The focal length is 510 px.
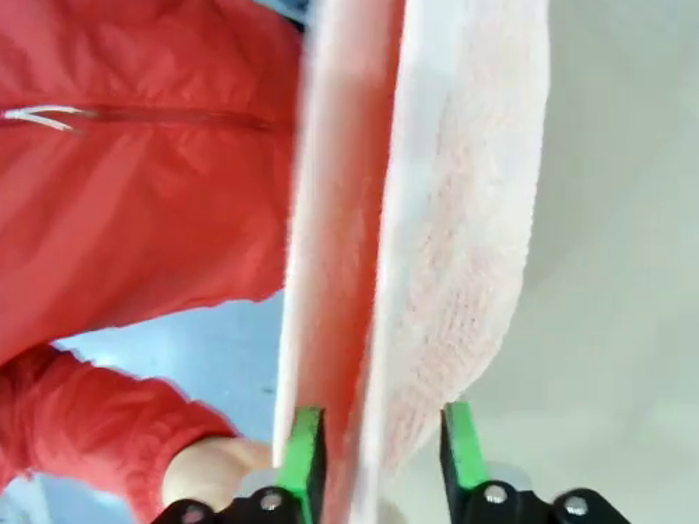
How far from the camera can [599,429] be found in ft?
1.515

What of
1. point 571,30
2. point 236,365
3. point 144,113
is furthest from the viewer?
point 236,365

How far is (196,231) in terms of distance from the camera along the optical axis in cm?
47.6

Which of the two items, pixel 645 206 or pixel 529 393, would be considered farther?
pixel 529 393

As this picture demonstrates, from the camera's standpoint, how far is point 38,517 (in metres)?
2.928

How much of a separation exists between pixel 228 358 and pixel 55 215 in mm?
1569

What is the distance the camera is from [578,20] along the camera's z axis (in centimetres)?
44.2

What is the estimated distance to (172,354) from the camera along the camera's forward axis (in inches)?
78.57

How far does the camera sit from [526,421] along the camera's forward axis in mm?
499

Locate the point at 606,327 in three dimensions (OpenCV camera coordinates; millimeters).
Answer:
(254, 63, 455)

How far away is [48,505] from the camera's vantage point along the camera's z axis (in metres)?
2.851

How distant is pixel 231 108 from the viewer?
462 mm

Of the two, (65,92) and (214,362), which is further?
(214,362)

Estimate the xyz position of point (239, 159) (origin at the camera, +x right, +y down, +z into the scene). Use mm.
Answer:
(-109, -102, 490)

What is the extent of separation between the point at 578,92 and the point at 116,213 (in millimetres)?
441

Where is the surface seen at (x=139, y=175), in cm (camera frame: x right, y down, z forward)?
(-17.8, -7.4, 40.0)

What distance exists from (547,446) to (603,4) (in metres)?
0.472

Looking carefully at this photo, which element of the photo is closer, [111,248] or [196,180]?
[111,248]

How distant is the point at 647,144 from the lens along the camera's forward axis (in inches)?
16.65

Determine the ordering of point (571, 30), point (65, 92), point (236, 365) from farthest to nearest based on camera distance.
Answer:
1. point (236, 365)
2. point (571, 30)
3. point (65, 92)

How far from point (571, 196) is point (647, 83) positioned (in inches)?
5.63

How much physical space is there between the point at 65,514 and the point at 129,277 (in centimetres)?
331.0

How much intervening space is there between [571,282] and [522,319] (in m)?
0.063
